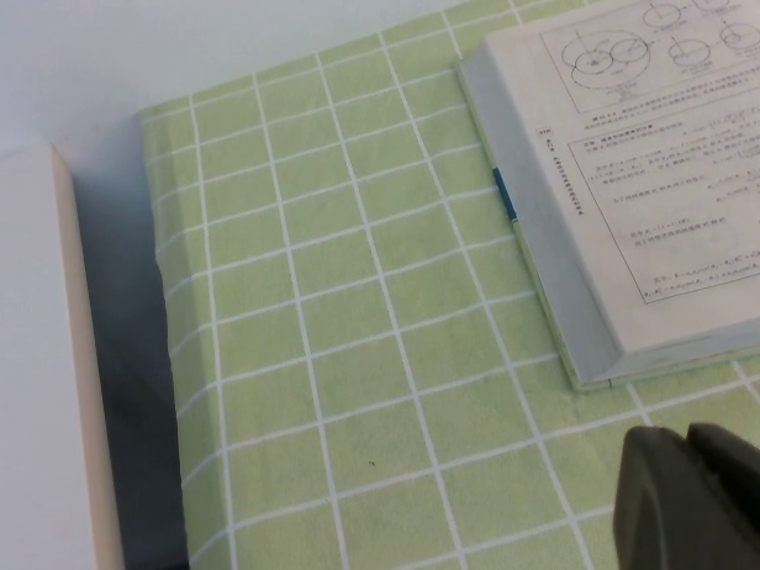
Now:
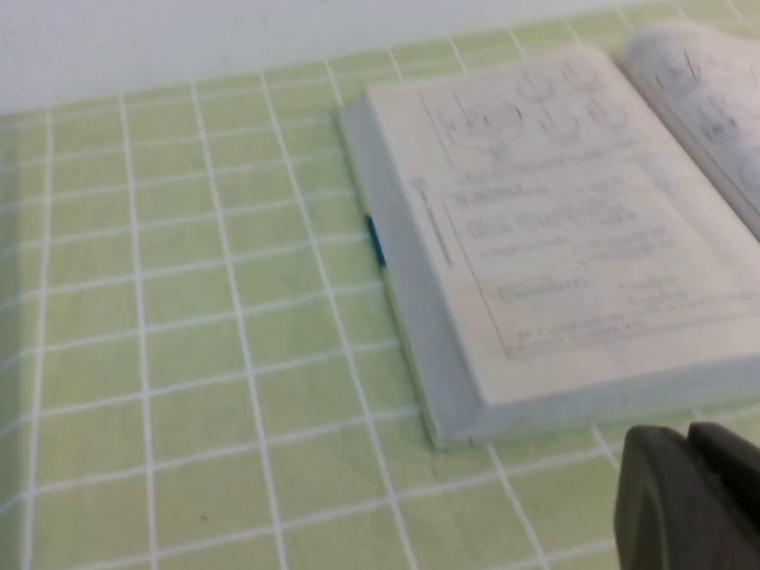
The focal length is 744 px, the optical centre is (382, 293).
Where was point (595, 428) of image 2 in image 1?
[735, 363]
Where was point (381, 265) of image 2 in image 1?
[512, 218]
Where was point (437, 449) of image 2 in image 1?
[577, 392]
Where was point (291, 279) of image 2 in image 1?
[427, 239]
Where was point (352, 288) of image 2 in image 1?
[485, 243]
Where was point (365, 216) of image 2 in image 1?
[493, 170]
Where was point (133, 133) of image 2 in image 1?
[269, 111]
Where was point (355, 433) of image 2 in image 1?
[500, 383]
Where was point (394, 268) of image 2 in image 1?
[524, 221]
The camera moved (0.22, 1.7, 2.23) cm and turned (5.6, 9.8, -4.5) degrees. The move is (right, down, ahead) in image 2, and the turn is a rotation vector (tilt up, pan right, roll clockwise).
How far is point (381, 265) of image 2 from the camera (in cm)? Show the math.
Match in image 1: (512, 218)
Lens distortion: small
With the camera's turn undone = (512, 218) rotated by (-5.6, -9.8, 4.5) degrees = (386, 297)
Disparity in y = 297 - 265 = 32 px
Pixels from centre = 297 - 293 = 4 px
Depth = (focal length * move down - pixels from centre * move ahead) / disparity = (744 * 1.7 - 4 * 2.23) / 32 = (1264.8 - 8.92) / 32 = 1255.88 / 32 = 39.2 cm
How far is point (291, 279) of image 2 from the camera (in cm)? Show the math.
Match in image 1: (427, 239)
Lens distortion: small
With the camera's turn undone = (427, 239) rotated by (-5.6, -9.8, 4.5) degrees = (301, 311)
Disparity in y = 311 - 279 = 32 px
Pixels from centre = 311 - 293 = 18 px
Depth = (focal length * move down - pixels from centre * move ahead) / disparity = (744 * 1.7 - 18 * 2.23) / 32 = (1264.8 - 40.14) / 32 = 1224.66 / 32 = 38.3 cm
